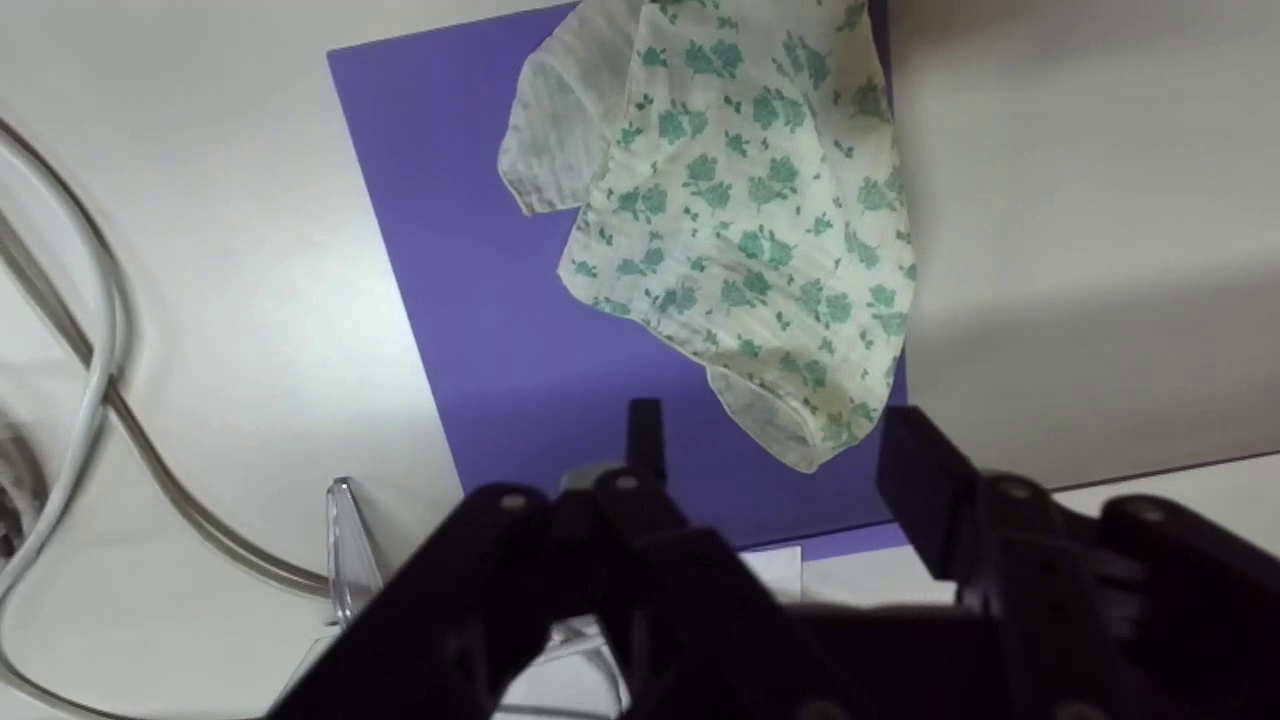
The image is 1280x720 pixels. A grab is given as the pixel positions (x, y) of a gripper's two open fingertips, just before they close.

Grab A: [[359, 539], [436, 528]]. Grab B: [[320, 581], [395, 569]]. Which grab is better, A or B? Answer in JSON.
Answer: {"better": "B", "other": "misses"}

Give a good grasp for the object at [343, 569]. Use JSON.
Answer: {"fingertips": [[318, 546], [368, 536]]}

